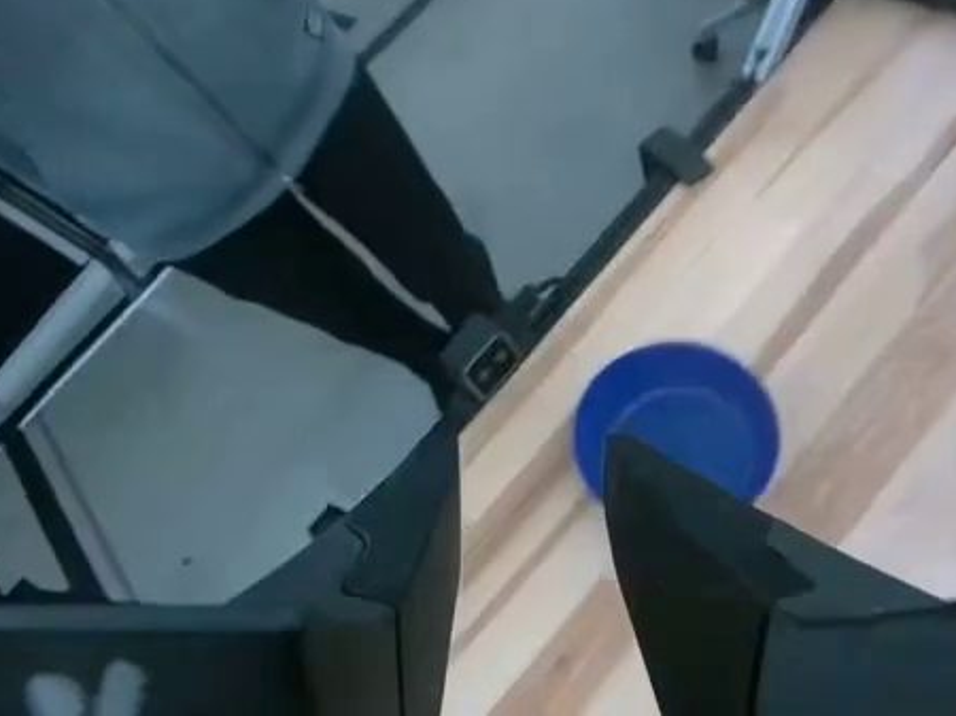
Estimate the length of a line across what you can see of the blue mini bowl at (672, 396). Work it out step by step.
Actual span ~ 11.9 cm
Edges: (577, 417), (776, 423)
Span in the image = sqrt((776 - 577)**2 + (423 - 417)**2) = 199 px
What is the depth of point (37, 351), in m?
1.877
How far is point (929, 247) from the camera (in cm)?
45.1
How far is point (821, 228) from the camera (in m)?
0.482
